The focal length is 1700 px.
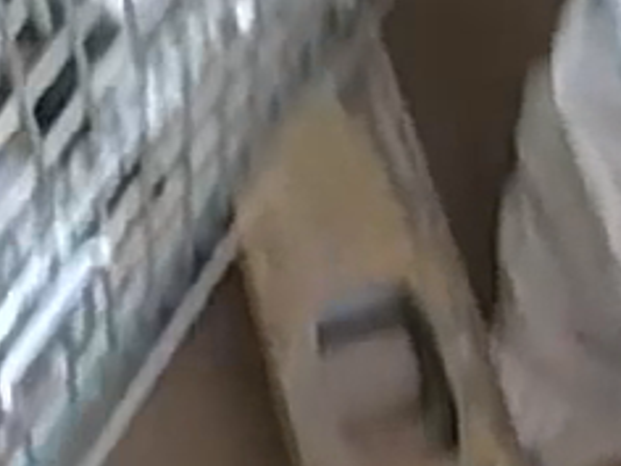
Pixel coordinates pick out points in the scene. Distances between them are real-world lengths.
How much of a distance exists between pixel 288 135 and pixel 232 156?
120 millimetres

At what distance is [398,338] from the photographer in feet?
4.14

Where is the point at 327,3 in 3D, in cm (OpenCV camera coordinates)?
(1.4, -18.1, 134.0)

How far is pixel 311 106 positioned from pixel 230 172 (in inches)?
5.30

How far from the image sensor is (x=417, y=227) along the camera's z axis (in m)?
1.28

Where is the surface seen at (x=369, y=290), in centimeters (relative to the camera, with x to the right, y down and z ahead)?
(4.4, 4.3, 126.8)

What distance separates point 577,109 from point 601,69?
0.103 ft

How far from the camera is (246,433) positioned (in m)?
1.36

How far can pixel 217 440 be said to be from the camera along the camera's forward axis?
1.36 meters

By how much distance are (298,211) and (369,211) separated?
0.176ft

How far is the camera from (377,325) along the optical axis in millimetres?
1268

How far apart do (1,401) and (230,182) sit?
31.1 centimetres

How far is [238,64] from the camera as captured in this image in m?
1.16

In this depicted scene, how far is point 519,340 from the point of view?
1248 millimetres

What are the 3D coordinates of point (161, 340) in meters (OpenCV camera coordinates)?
(-0.104, 0.076, 1.216)

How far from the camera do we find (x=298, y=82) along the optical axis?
1.32 meters

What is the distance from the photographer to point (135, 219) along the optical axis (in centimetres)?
107.6
